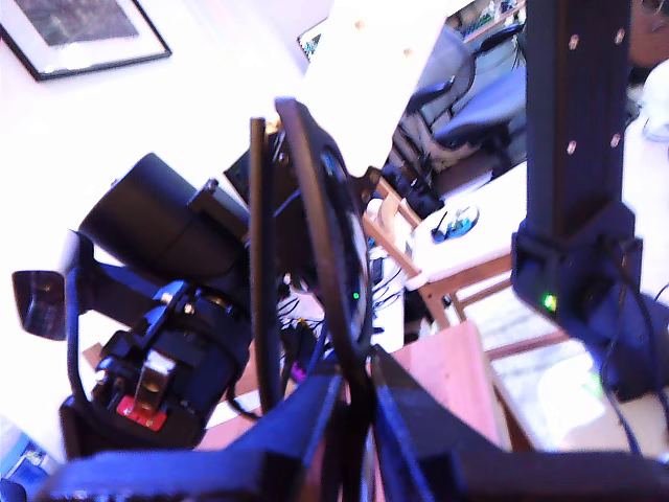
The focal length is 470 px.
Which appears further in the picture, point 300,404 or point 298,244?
point 298,244

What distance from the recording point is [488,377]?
0.500m

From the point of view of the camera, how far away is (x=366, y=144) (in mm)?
262

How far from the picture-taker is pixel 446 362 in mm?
539

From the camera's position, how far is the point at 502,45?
265.0 cm

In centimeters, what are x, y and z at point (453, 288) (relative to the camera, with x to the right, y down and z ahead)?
(29.4, 8.3, 124.5)

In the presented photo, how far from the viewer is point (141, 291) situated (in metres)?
0.262

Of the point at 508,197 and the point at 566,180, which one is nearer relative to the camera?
the point at 566,180

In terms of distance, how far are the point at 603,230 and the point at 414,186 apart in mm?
2336

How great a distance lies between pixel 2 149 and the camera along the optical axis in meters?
1.327

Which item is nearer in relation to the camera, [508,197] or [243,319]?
[243,319]

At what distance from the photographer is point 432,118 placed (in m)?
2.533

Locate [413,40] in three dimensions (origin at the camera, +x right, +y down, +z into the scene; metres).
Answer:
(0.038, -0.114, 0.251)

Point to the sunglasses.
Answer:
(314, 220)

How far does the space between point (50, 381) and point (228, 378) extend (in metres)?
0.747

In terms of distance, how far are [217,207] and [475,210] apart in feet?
3.811

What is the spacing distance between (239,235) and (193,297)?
4.6 cm

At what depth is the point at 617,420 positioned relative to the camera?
36.1cm
